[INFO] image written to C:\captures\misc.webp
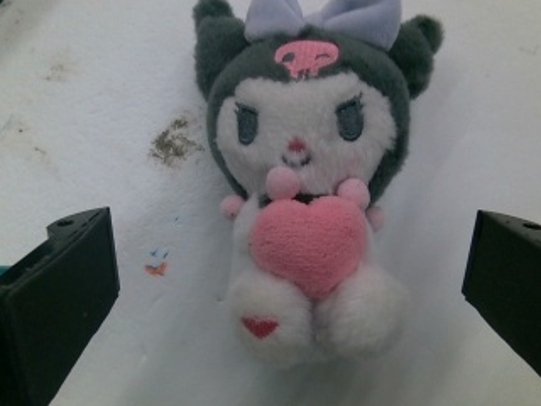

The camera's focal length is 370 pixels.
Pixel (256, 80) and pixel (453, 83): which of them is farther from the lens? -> Between pixel (453, 83) and pixel (256, 80), the one that lies farther from the camera is pixel (453, 83).
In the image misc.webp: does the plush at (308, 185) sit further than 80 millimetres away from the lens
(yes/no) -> Yes.
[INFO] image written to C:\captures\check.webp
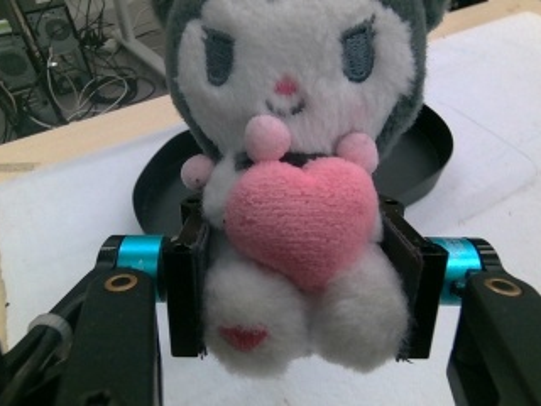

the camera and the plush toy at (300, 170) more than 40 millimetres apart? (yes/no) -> Yes.
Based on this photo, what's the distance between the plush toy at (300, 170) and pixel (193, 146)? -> The straight-line distance between the plush toy at (300, 170) and pixel (193, 146) is 270 millimetres.
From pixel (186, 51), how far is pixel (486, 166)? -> Taking depth into account, pixel (186, 51) and pixel (486, 166) are 358 millimetres apart.
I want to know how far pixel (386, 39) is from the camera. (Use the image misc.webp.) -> Relative to the camera, pixel (386, 39) sits at a depth of 113 millimetres.
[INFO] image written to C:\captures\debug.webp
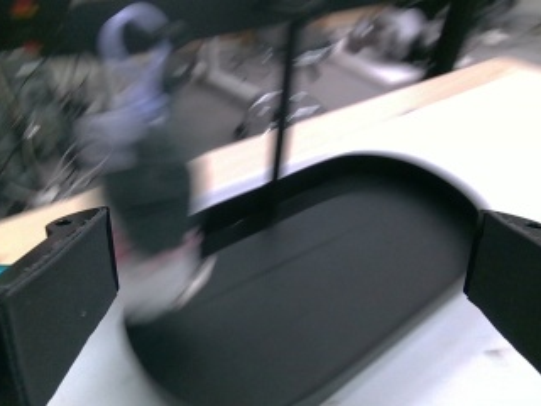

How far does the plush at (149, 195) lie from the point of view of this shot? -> The distance between the lens and the plush at (149, 195) is 174 millimetres.
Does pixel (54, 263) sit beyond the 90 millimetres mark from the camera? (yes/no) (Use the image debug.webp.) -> No.
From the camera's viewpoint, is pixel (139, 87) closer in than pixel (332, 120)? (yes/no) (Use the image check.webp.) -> No.
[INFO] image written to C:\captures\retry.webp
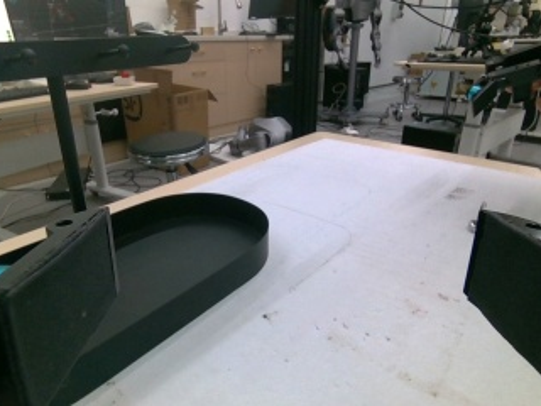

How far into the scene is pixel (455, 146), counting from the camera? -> Relative to the camera, pixel (455, 146) sits at a depth of 2107 millimetres.
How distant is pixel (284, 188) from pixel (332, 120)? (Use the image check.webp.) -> As the crow flies, pixel (332, 120) to pixel (284, 188) is 22 millimetres.
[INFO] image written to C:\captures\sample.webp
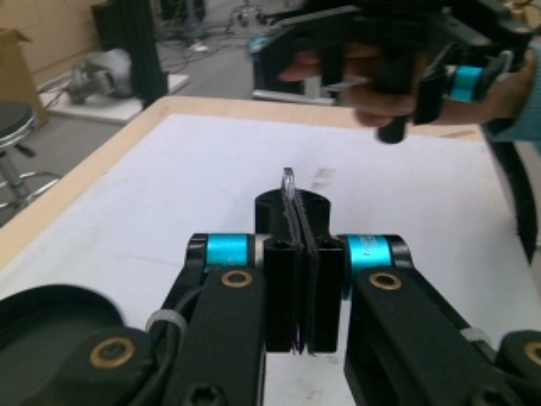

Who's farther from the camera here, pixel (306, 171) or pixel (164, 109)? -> Comparing how far pixel (306, 171) and pixel (164, 109) are from the camera, the farther is pixel (164, 109).
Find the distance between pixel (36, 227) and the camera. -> In camera coordinates, pixel (36, 227) has a depth of 439 millimetres.
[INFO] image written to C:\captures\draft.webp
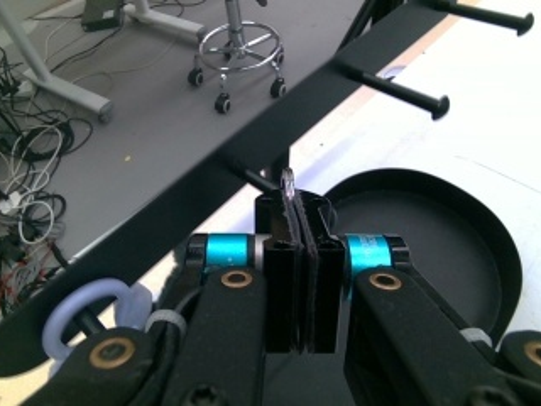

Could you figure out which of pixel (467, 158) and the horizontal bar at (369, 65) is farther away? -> When pixel (467, 158) and the horizontal bar at (369, 65) are compared by camera distance, the farther is pixel (467, 158).
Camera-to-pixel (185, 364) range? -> The z-distance from the camera to pixel (185, 364) is 52 millimetres.
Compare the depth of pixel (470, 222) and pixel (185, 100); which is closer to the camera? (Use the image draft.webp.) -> Of pixel (470, 222) and pixel (185, 100), the shallower in depth is pixel (470, 222).
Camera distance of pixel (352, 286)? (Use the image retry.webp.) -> The depth of pixel (352, 286) is 313 millimetres.
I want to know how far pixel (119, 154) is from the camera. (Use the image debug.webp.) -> The z-distance from the camera to pixel (119, 154) is 160 millimetres.
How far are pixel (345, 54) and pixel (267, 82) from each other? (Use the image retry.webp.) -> The actual distance between pixel (345, 54) and pixel (267, 82) is close to 927 millimetres.
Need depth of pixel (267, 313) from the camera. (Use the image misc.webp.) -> The camera sees pixel (267, 313) at a depth of 87 millimetres.
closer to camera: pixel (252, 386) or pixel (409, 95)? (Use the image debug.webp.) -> When pixel (252, 386) and pixel (409, 95) are compared by distance to the camera, the closer is pixel (252, 386).
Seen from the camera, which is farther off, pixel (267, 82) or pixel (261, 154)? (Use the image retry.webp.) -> Of the pair pixel (267, 82) and pixel (261, 154), the one farther out is pixel (267, 82).
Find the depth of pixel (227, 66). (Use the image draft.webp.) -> In camera coordinates, pixel (227, 66) has a depth of 1492 millimetres.
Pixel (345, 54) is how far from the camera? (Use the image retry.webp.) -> The estimated depth of pixel (345, 54) from the camera is 3823 millimetres.
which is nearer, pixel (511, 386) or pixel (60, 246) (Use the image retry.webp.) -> Weighing pixel (511, 386) against pixel (60, 246) for camera distance, the nearer is pixel (60, 246).
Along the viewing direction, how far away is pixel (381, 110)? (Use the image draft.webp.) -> Pixel (381, 110) appears at a camera distance of 404 millimetres.
